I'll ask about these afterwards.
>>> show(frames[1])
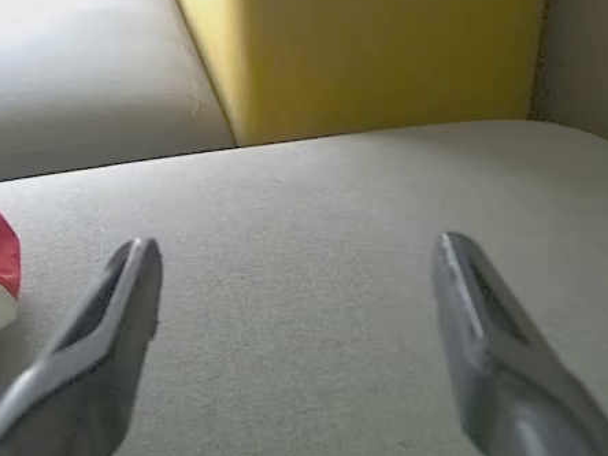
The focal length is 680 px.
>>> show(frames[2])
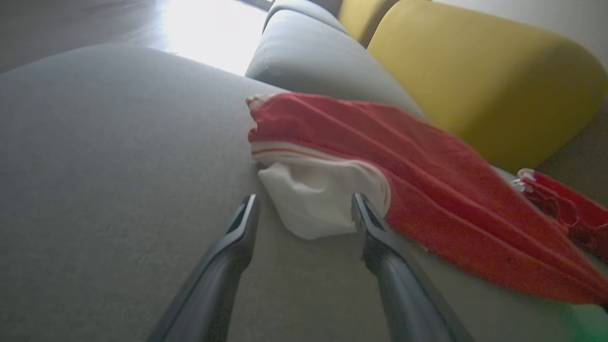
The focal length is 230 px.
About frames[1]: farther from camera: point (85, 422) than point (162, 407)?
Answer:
Nope.
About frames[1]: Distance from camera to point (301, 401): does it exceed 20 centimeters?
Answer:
Yep.
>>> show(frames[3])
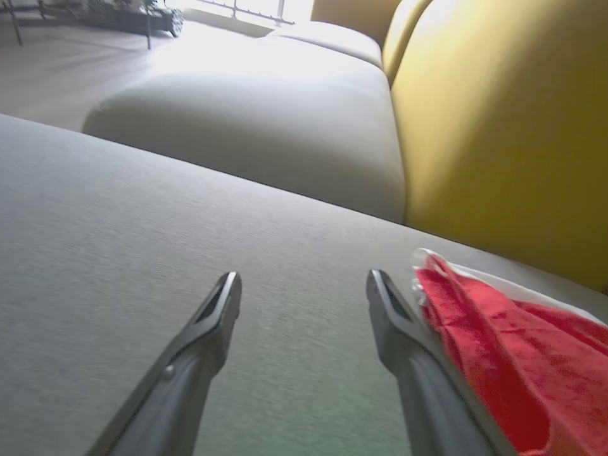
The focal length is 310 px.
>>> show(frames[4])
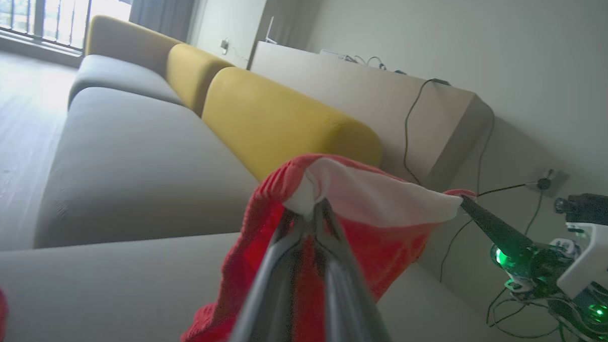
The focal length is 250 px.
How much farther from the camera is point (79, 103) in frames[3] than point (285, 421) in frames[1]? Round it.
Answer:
104 centimeters.
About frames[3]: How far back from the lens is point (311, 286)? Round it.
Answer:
25 centimeters.
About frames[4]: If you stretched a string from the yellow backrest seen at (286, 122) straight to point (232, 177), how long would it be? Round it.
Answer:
29 centimeters.
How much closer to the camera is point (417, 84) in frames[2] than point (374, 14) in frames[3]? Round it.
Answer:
145 centimeters.
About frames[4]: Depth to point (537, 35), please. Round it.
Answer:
82 centimeters.
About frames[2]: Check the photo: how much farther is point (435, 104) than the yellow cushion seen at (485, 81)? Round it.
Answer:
15 centimeters.
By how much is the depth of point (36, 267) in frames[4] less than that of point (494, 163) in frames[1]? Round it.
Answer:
21 centimeters.
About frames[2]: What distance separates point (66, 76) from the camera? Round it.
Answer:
23 centimeters.
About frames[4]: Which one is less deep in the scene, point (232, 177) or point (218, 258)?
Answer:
Point (218, 258).
